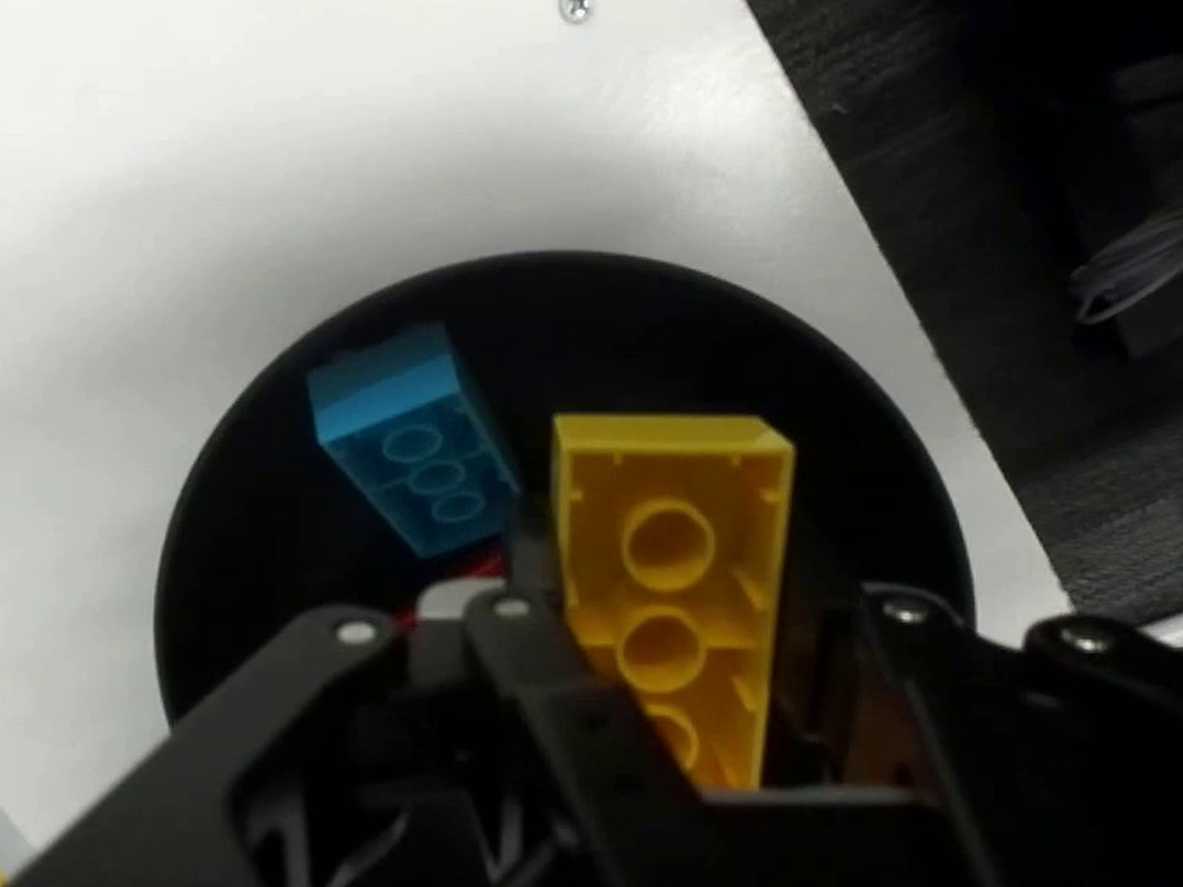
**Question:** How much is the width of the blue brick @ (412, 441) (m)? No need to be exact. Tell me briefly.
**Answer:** 0.03 m or so.

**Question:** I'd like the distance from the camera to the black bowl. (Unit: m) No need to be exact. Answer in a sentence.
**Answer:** Its depth is about 0.21 m.

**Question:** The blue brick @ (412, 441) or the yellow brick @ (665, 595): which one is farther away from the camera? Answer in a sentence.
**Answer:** That would be the blue brick.

